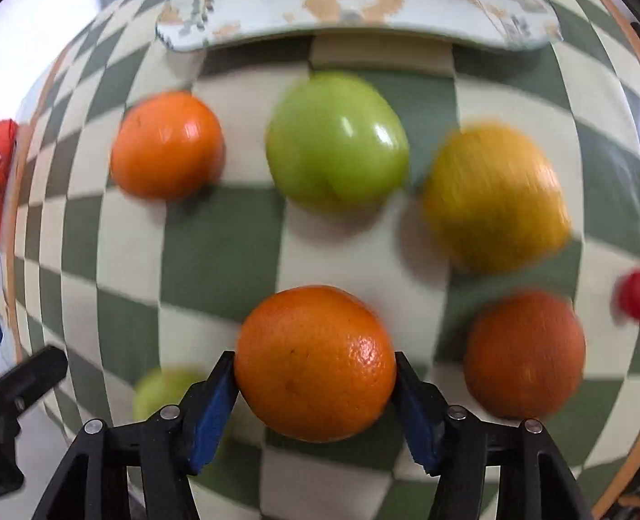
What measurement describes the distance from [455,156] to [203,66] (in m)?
0.179

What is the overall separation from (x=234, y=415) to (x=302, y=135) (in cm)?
15.6

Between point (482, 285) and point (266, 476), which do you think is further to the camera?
point (266, 476)

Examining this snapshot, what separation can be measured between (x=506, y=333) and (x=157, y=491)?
0.358ft

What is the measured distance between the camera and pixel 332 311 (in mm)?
88

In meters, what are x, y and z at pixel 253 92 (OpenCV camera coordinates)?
(-0.039, -0.101, 0.143)

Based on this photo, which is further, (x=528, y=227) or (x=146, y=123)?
(x=146, y=123)

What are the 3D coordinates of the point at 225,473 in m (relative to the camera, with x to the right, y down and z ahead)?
(-0.068, 0.153, 0.150)

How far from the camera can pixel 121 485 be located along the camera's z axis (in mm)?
42

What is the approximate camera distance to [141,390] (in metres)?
0.114

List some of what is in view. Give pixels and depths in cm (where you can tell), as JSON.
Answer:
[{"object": "oval plate", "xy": [518, 26]}, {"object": "green apple", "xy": [336, 141], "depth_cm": 8.7}, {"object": "darker reddish fruit", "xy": [525, 355], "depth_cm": 7.1}, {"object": "yellow citrus", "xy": [495, 198], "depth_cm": 7.5}]

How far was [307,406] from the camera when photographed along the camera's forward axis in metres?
0.077

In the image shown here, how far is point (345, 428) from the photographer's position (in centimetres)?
8.0

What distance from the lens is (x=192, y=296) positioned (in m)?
0.151

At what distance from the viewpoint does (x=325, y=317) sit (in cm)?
8.6

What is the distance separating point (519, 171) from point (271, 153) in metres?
0.088

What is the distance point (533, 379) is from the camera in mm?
69

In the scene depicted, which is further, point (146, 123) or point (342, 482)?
point (342, 482)
